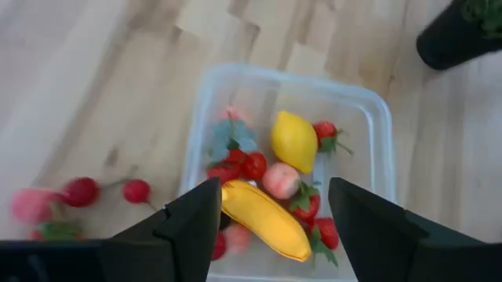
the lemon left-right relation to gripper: right
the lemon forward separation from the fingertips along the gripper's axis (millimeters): 125
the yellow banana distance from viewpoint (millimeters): 216
